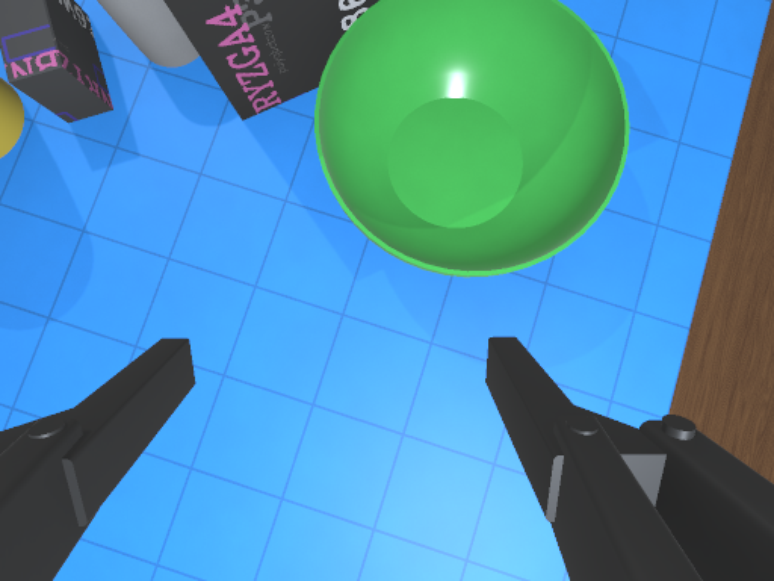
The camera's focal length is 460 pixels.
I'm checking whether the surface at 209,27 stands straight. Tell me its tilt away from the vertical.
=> 0 degrees
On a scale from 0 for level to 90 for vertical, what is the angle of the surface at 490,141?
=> 0 degrees
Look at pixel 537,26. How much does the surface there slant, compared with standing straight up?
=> 16 degrees
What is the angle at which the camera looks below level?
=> 84 degrees
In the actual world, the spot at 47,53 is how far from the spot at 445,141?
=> 19.9 centimeters
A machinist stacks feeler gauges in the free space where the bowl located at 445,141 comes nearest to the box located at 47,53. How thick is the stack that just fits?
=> 12.6 centimeters
